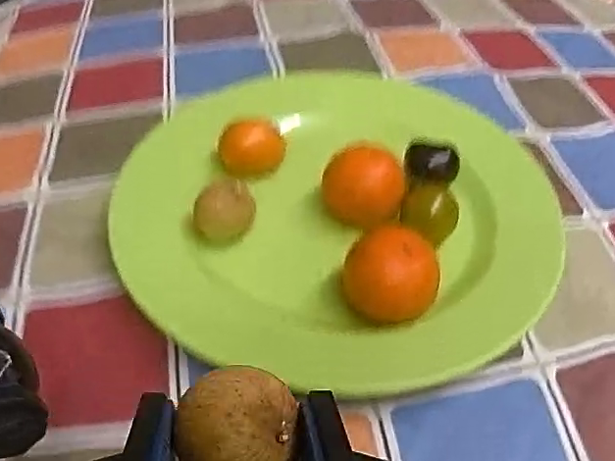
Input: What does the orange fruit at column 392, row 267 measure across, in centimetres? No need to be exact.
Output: approx. 4 cm
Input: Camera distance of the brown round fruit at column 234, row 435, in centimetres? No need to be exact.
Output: approx. 11 cm
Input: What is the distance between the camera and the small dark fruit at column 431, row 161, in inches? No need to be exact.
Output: approx. 12 in
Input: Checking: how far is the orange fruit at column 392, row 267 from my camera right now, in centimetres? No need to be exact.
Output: approx. 23 cm
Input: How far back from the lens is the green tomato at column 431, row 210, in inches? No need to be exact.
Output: approx. 10 in
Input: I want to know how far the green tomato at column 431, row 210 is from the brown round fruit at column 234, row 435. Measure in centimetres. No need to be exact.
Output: approx. 19 cm
